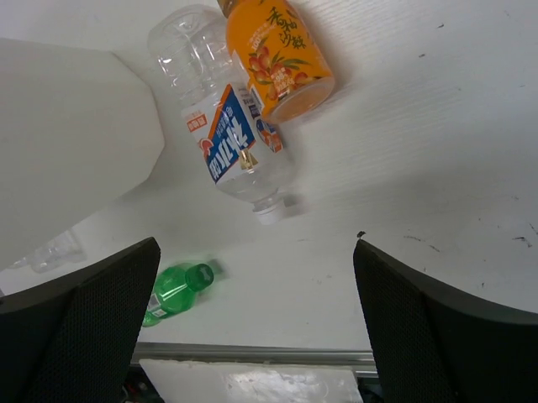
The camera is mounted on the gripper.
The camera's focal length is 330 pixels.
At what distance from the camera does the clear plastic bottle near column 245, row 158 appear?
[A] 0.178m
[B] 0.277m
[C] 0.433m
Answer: B
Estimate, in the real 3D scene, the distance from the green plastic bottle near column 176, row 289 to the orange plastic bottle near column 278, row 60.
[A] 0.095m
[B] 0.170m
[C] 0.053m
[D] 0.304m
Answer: D
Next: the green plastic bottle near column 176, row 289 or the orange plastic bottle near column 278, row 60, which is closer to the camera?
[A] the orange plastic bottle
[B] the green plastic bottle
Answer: A
